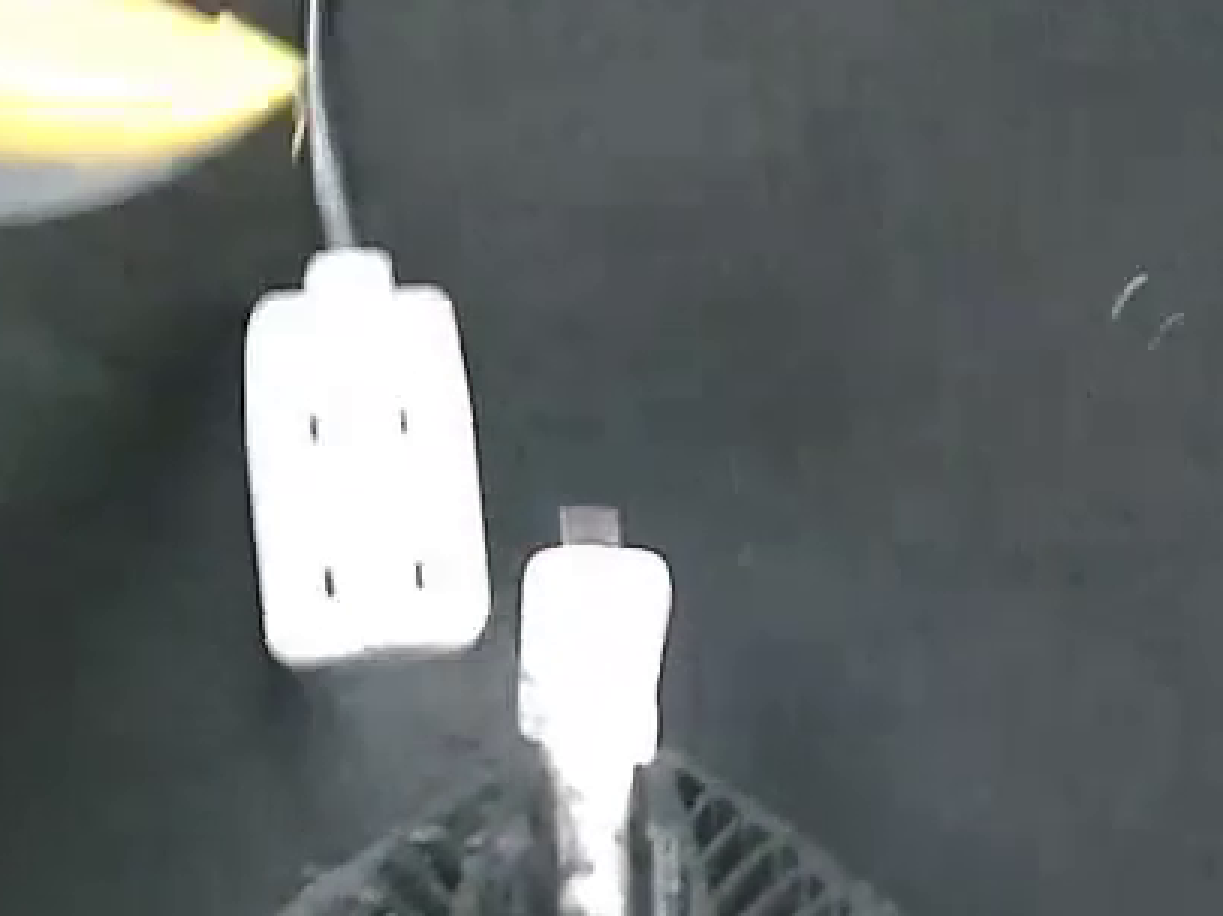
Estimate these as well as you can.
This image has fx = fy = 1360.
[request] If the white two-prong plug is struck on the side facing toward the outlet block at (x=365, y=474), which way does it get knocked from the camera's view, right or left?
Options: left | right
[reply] right
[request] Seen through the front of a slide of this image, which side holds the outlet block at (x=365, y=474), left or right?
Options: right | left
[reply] left
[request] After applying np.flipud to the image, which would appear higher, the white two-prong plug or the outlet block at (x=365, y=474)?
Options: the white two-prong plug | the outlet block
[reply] the white two-prong plug
